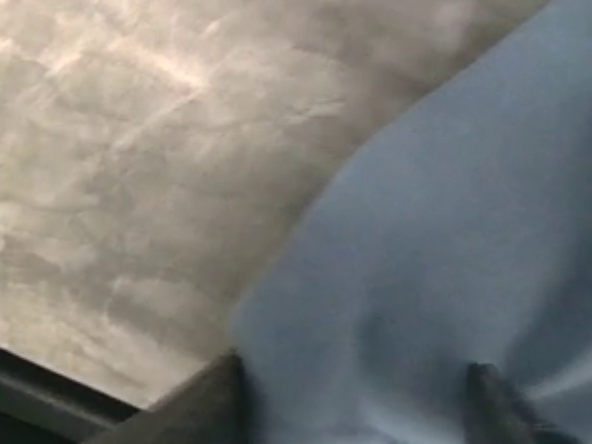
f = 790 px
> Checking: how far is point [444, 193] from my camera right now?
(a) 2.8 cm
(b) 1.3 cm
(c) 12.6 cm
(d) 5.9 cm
c
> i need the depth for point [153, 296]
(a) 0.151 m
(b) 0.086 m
a
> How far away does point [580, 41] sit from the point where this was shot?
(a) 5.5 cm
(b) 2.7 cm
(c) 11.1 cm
c
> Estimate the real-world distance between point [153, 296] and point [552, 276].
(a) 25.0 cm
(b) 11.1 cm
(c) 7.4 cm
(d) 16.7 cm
c
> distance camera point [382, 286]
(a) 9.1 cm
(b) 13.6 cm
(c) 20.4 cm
b
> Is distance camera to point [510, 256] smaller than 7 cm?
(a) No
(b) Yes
a
